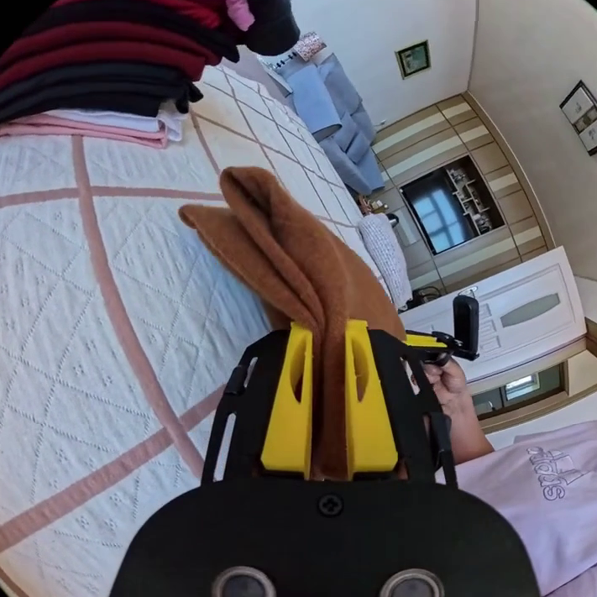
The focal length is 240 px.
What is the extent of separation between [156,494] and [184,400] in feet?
0.226

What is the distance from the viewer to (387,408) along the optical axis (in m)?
0.070

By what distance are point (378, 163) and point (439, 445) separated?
419.7 cm

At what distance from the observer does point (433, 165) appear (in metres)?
2.979

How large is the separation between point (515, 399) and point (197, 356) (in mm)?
4237

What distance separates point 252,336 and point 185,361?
0.077 m

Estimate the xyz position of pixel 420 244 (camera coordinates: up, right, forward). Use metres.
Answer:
(0.880, 1.877, 3.337)

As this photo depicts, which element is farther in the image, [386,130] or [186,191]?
[386,130]

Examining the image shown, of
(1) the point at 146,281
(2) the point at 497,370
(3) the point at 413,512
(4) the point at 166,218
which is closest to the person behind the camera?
(3) the point at 413,512

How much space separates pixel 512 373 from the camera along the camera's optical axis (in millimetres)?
1608

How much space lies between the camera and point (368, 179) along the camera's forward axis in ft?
10.277

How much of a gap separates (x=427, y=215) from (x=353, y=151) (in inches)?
60.12

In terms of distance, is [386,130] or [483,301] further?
[386,130]

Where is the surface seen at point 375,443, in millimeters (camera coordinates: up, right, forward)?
(-44, 23, 60)

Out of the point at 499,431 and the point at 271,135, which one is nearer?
the point at 271,135

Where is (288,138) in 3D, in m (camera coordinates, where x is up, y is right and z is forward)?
(0.495, -0.040, 0.645)

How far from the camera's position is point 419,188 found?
3220 millimetres

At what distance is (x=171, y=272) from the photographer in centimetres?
18.2

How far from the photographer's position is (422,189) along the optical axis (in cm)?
320.2

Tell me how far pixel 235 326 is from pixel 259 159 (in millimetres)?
359

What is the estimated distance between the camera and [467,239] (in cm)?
303.7

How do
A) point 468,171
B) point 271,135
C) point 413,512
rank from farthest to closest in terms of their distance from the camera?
point 468,171
point 271,135
point 413,512

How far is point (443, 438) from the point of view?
57 millimetres
